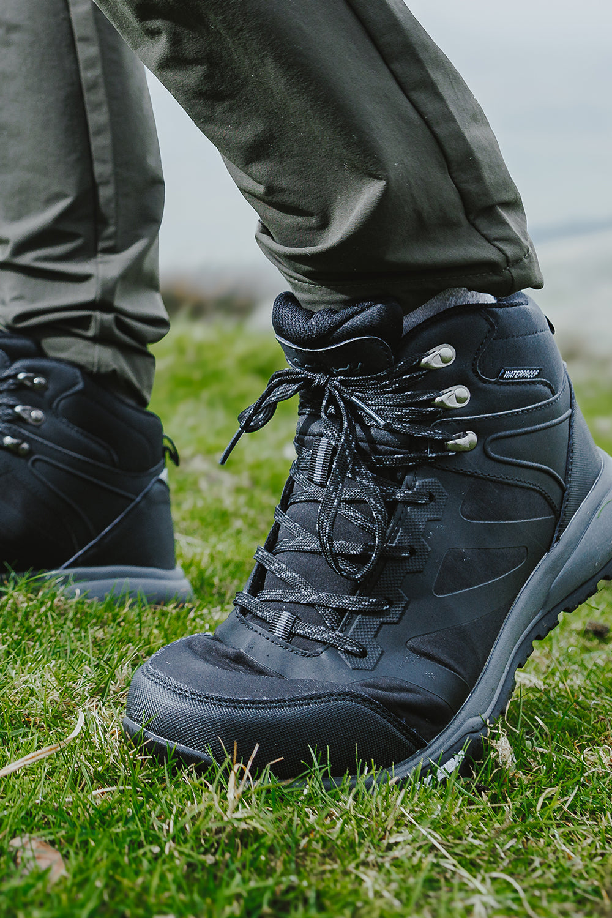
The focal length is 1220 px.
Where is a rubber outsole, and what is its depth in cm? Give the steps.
Location: (122, 583)
Opposite edges: (34, 578), (190, 587)
Apparent size = √((190 − 34)² + (587 − 578)²) = 156 px
Actual size ≈ 8.2 cm
Distance from the camera = focal length × actual size ÷ apparent size = 1220 × 8.2 ÷ 156 = 64.1 cm
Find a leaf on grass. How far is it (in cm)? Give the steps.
Location: (38, 857)
Opposite edges: (10, 840), (67, 875)
Apparent size = √((67 − 10)² + (875 − 840)²) = 67 px
Actual size ≈ 2.0 cm
Distance from the camera = focal length × actual size ÷ apparent size = 1220 × 2.0 ÷ 67 = 36.4 cm
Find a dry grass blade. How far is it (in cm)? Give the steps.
Location: (232, 779)
Opposite edges: (227, 815), (256, 743)
Apparent size = √((256 − 227)² + (815 − 743)²) = 78 px
Actual size ≈ 2.6 cm
Distance from the camera = focal length × actual size ÷ apparent size = 1220 × 2.6 ÷ 78 = 40.7 cm
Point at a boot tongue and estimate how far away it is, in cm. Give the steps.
Location: (332, 354)
Opposite edges: (299, 649), (340, 310)
Apparent size = √((340 − 299)² + (649 − 310)²) = 341 px
Actual size ≈ 13.0 cm
Distance from the camera = focal length × actual size ÷ apparent size = 1220 × 13.0 ÷ 341 = 46.5 cm
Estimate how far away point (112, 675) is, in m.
0.502
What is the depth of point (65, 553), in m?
0.631
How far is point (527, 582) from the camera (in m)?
0.499
